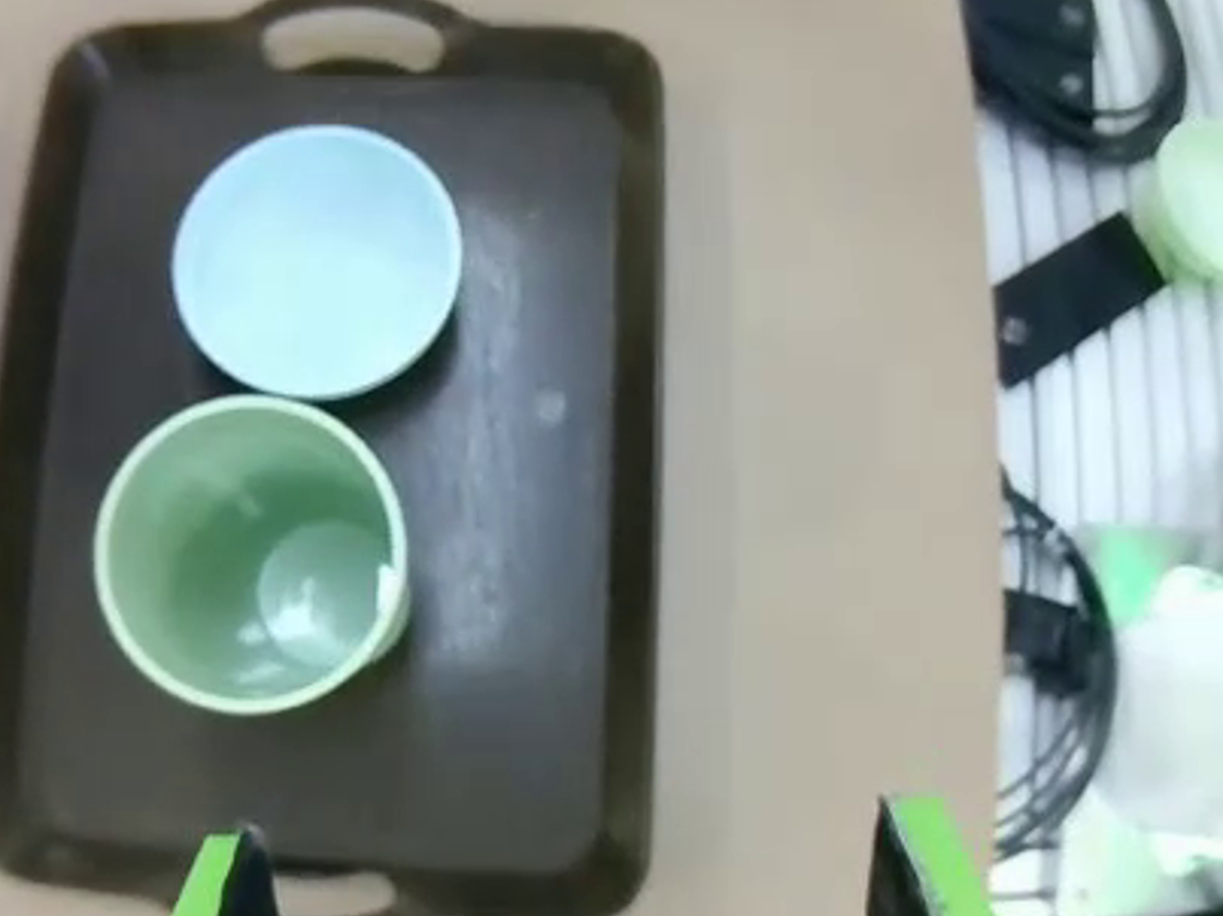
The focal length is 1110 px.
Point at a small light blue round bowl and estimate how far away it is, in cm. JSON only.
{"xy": [317, 253], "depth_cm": 42.5}
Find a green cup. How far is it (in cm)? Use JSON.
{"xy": [235, 465], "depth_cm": 34.1}
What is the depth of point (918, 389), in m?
0.47
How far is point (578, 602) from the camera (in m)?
0.45
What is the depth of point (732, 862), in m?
0.43
